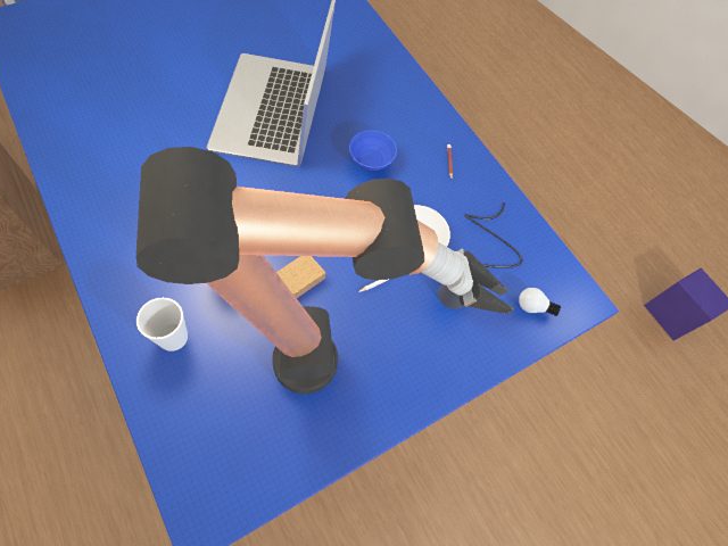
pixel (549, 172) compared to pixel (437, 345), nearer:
Pixel (437, 345)
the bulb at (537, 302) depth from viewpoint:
106.7cm
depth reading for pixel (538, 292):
107.4cm
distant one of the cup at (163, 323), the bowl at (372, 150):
The bowl
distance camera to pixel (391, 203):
66.8cm
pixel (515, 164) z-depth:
246.8cm
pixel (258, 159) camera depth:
121.7cm
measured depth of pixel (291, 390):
97.7cm
